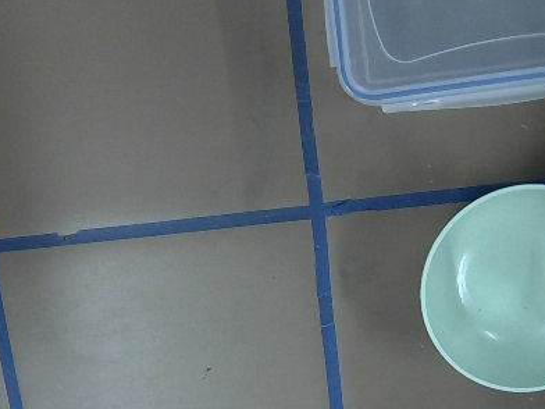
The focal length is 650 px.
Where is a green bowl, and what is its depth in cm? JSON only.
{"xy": [526, 294], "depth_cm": 46.5}
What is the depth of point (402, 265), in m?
0.471
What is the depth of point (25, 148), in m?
0.464
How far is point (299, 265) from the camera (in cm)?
47.3
